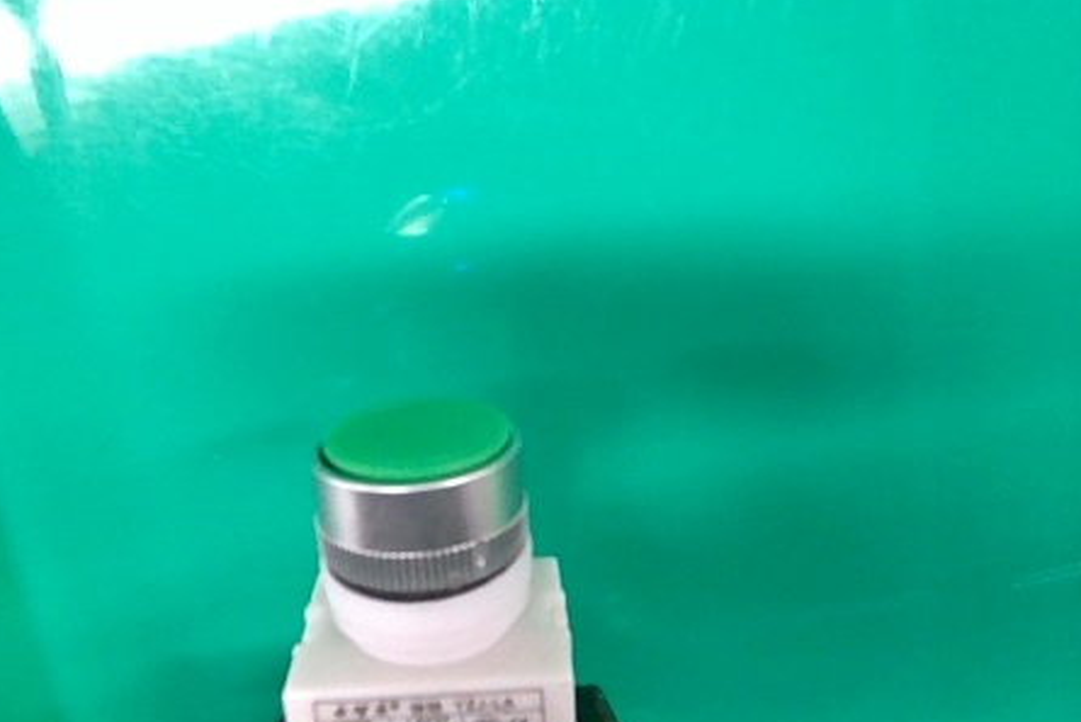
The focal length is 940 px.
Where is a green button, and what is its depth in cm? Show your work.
Location: (421, 438)
Edge pixels: (321, 452), (512, 431)
Apparent size = √((512 − 321)² + (452 − 431)²) = 192 px
True size ≈ 2.5 cm
Distance = focal length × true size ÷ apparent size = 940 × 2.5 ÷ 192 = 12.2 cm
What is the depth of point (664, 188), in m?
0.157
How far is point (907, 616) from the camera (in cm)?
17.9
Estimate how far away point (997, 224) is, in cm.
15.9
